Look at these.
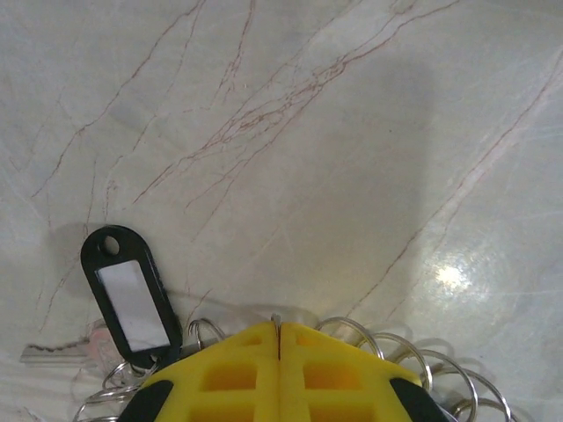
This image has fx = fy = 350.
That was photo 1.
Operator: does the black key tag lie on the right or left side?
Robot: left
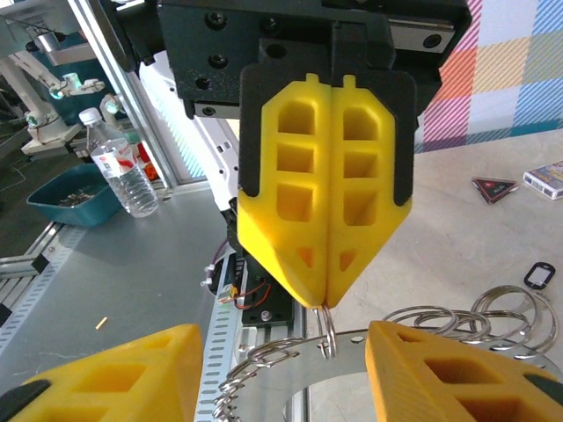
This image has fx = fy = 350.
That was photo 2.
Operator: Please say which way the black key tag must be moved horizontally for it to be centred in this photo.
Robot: left
